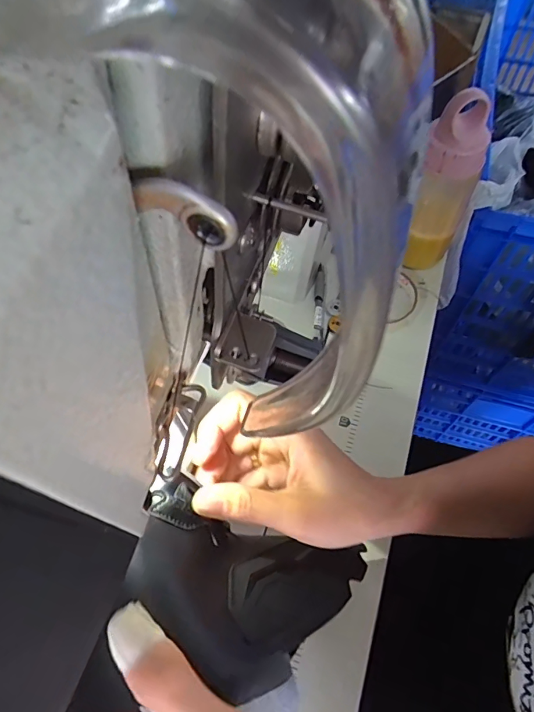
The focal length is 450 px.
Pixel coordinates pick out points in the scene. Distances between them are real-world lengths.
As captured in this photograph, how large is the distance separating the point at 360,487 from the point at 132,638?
148mm

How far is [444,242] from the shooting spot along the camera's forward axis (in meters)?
0.507

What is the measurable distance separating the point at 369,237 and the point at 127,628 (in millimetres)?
439

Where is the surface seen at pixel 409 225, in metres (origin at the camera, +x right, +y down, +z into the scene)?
(0.156, -0.142, 0.489)

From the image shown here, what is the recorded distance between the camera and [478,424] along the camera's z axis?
3.281 ft

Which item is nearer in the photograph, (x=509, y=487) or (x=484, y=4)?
(x=509, y=487)

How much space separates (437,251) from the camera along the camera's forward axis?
52.0cm

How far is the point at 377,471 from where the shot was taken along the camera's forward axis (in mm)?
446

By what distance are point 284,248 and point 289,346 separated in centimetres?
33.3

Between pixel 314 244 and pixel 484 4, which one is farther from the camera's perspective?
pixel 484 4

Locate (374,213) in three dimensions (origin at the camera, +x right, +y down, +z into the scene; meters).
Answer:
(0.115, -0.153, 0.480)

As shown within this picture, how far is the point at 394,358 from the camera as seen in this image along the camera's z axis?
508 mm

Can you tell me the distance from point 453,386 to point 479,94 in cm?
59.6

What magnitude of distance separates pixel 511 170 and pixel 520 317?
0.213m

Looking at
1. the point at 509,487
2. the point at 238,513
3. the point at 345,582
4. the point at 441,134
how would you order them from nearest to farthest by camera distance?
the point at 238,513, the point at 345,582, the point at 509,487, the point at 441,134

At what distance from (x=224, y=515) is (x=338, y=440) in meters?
0.225

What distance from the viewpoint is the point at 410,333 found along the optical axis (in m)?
0.516

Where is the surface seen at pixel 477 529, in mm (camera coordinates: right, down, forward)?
(164, 135, 348)

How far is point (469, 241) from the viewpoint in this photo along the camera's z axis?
56.5 cm

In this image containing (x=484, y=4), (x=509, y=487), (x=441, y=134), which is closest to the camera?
(x=509, y=487)

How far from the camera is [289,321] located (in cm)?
55.0

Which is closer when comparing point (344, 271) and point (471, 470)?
point (471, 470)

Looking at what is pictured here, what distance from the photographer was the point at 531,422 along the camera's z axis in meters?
0.922
